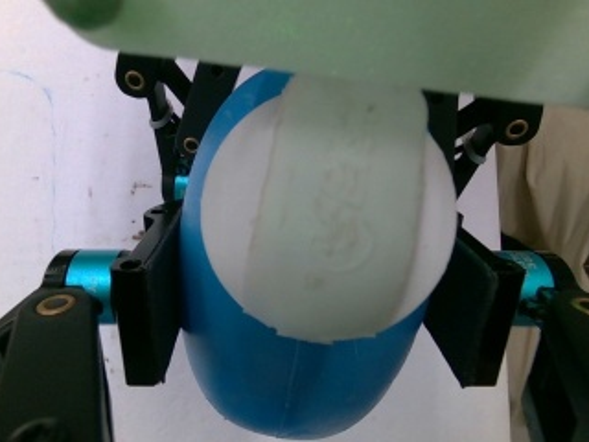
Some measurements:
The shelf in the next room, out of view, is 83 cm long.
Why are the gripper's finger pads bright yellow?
The gripper's finger pads are actually black, not yellow.
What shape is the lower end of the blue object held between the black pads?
Its lower end is rounded.
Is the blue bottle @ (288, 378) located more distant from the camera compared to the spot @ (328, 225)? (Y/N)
Y.
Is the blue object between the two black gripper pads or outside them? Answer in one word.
Between
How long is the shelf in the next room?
83 cm
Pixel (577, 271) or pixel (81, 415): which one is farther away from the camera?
pixel (577, 271)
